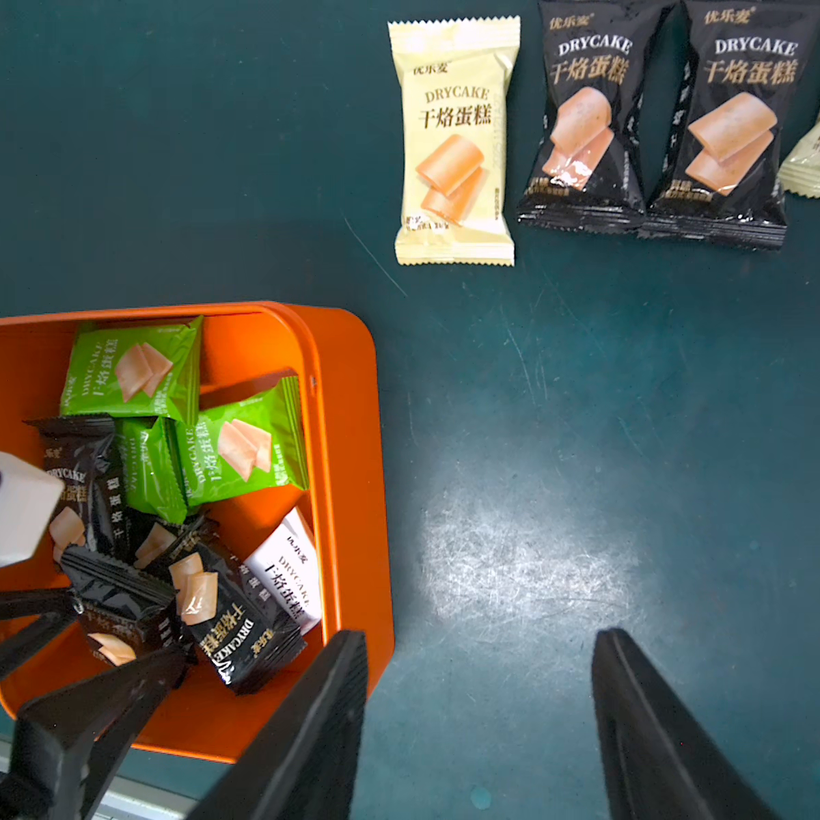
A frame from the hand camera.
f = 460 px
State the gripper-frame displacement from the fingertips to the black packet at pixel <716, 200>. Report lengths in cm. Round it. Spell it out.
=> ten centimetres right, seven centimetres up and thirteen centimetres forward
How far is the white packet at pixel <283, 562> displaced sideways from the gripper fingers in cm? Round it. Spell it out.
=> nine centimetres left
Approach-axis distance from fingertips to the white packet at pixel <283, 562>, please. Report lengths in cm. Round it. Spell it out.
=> eleven centimetres
